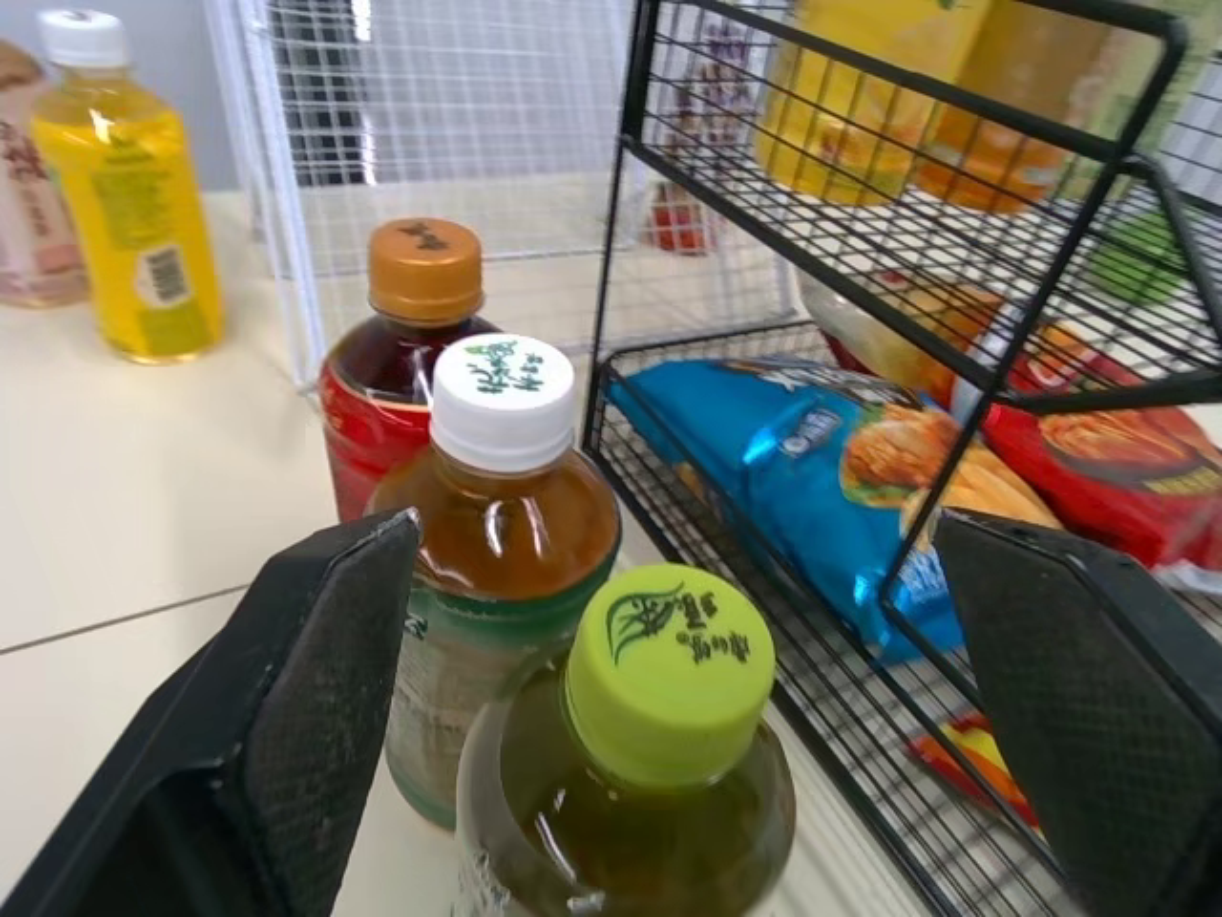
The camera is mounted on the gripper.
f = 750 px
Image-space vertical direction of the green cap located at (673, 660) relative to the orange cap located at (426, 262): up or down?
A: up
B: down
B
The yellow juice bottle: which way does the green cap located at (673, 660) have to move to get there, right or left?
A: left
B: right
A
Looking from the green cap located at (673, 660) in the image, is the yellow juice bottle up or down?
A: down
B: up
B
